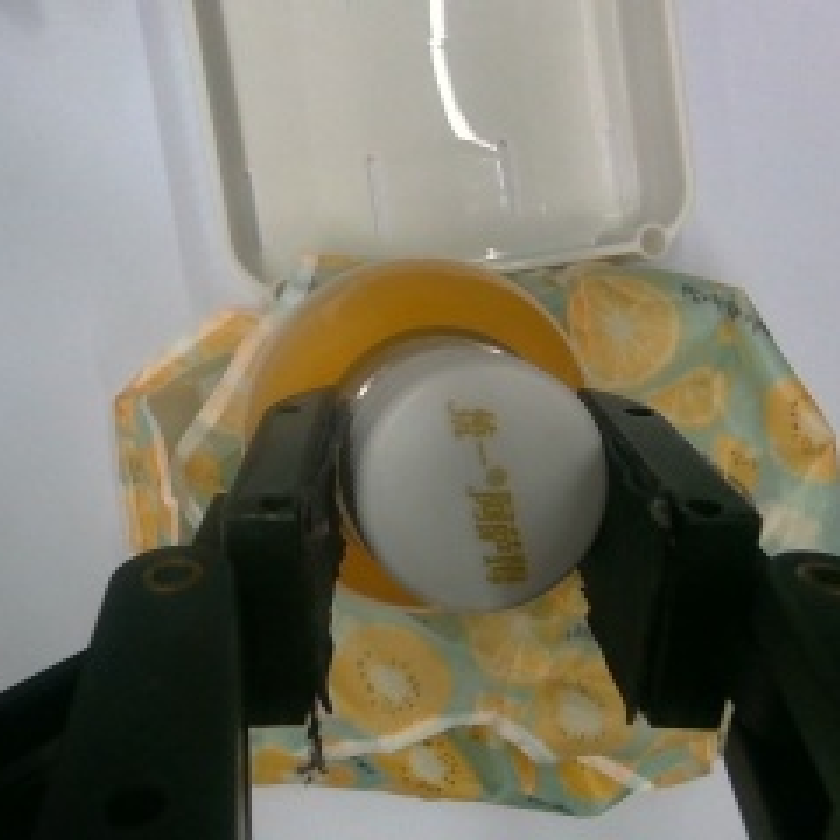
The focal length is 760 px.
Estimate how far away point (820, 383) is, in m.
0.395
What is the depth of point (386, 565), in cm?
9.0
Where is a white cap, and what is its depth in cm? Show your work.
Location: (477, 498)
Opposite edges: (476, 344), (476, 607)
Apparent span = 607 - 344 = 263 px
Real span ~ 3.1 cm
Distance = focal length * real span / apparent span = 760 * 3.1 / 263 = 9.0 cm
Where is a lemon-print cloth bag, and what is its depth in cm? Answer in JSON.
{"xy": [481, 708], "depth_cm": 29.5}
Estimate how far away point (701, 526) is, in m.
0.074
